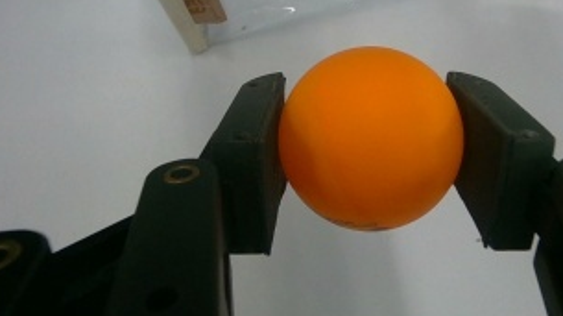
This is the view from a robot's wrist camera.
The width across the orange ball at x=371, y=128 works out to 4 cm.
